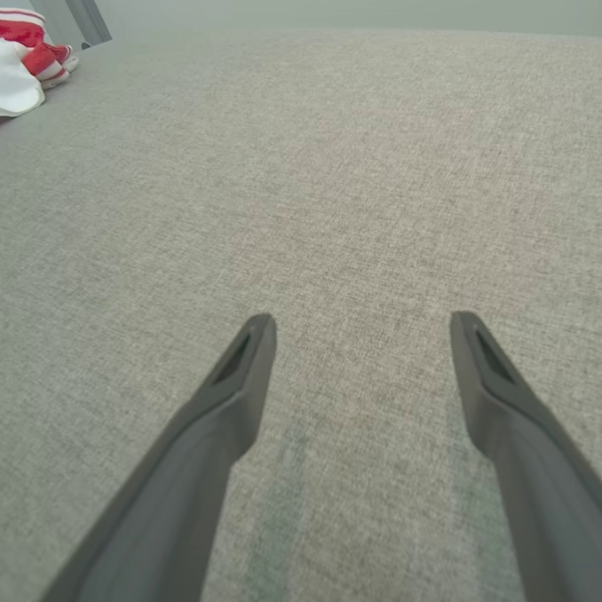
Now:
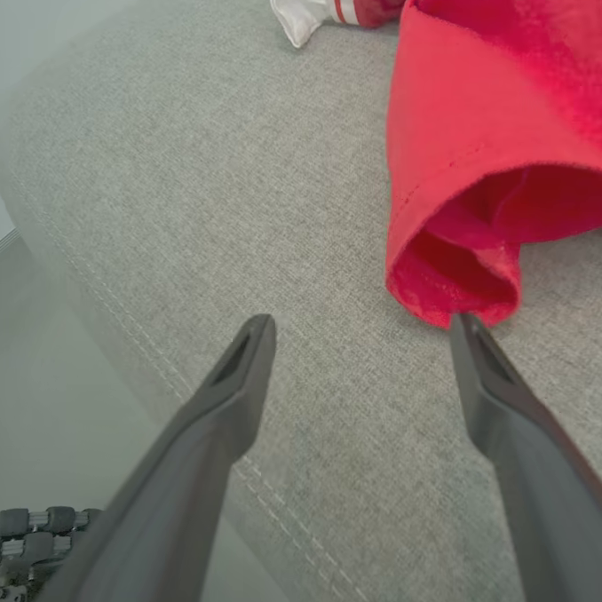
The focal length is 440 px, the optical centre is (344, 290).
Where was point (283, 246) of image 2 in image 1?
out of view
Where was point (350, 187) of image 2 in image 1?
out of view
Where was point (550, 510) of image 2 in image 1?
on the gripper
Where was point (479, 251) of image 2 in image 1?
moved
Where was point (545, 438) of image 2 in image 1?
on the gripper
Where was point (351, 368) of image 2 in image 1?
out of view
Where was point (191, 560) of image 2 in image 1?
on the gripper
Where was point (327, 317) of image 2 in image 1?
out of view
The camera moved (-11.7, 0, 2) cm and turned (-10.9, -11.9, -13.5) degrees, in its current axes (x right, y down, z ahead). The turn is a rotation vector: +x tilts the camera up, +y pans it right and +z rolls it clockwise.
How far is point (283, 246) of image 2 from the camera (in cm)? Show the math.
In image 1: out of view, so can't triangulate
Estimated depth ≈ 18.3 cm
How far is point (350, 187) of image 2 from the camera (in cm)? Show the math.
In image 1: out of view, so can't triangulate
Estimated depth ≈ 18.6 cm
